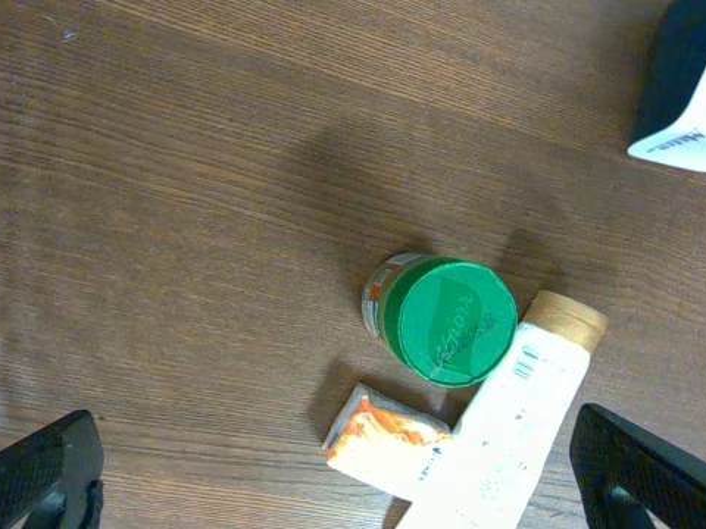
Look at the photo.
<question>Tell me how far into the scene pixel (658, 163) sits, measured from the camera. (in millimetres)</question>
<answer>About 360 millimeters.</answer>
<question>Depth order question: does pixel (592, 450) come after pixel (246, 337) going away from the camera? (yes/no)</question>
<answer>No.</answer>
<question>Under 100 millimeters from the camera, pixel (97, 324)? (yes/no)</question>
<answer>No.</answer>
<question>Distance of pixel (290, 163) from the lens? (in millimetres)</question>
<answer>About 306 millimeters.</answer>
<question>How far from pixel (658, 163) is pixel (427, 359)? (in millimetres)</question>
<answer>About 255 millimeters.</answer>
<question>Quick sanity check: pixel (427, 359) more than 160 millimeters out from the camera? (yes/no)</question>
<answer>Yes.</answer>
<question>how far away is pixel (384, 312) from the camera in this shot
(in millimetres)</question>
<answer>About 255 millimeters.</answer>
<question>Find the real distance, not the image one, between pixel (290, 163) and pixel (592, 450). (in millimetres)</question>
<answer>About 253 millimeters.</answer>
